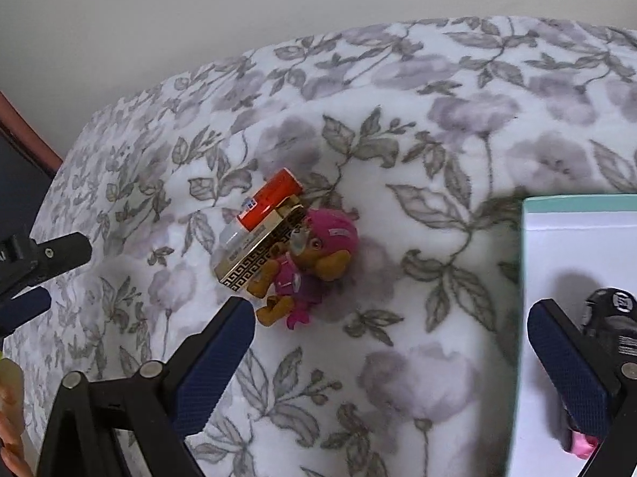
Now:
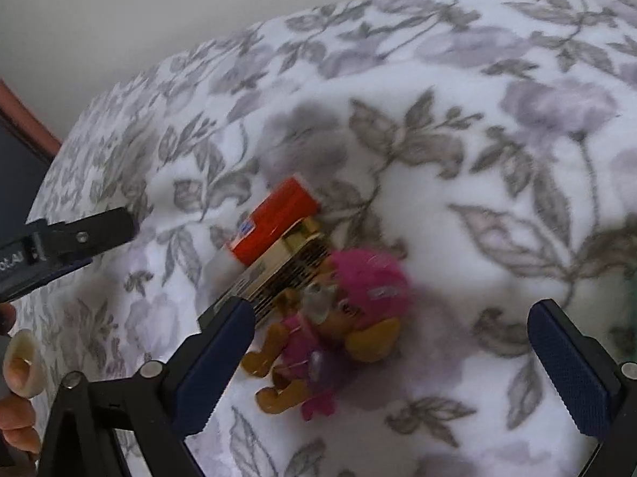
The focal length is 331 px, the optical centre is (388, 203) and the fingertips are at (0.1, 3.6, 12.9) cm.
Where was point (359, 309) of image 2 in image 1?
[324, 244]
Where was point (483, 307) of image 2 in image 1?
[407, 249]
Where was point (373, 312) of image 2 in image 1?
[332, 244]
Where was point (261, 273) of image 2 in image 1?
[261, 232]
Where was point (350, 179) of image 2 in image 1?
[322, 171]
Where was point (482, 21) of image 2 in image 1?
[424, 50]
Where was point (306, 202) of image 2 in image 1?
[293, 185]
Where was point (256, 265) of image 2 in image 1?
[257, 228]
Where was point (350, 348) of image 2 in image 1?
[318, 269]
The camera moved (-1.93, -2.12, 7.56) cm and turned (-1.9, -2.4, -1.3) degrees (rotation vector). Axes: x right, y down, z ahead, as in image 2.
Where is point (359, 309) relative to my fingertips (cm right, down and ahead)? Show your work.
Same point in image 1: (324, 244)
Lens distortion: small
Corrected for the turn = (324, 244) rotated by (1.9, 2.4, 1.3) degrees = (338, 231)
Parallax in y = 231 − 309 = -78 px
Pixels from centre = 231 − 203 = 28 px
Depth = (focal length × move down − pixels from centre × move ahead) ÷ parallax = (331 × (-2.12) − 28 × 7.56) ÷ (-78) = (-701.72 − 211.68) ÷ (-78) = -913.4 ÷ (-78) = 11.7 cm
Right of the camera ≈ -1.1 cm
Down from the camera ≈ 3.9 cm
From the fingertips = (right, down, depth) − fingertips = (-1.1, 3.9, 11.7) − (0.1, 3.6, 12.9) = (-1.2, 0.3, -1.2) cm
Is that point where the fingertips would close? yes
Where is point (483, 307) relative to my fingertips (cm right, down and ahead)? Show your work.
Same point in image 1: (407, 249)
Lens distortion: too large to triangulate
Depth by eye ≈ 12.7 cm
Right of the camera ≈ 3.9 cm
Down from the camera ≈ 4.3 cm
From the fingertips = (right, down, depth) − fingertips = (3.9, 4.3, 12.7) − (0.1, 3.6, 12.9) = (3.8, 0.7, -0.2) cm
Is that point where the fingertips would close? maybe
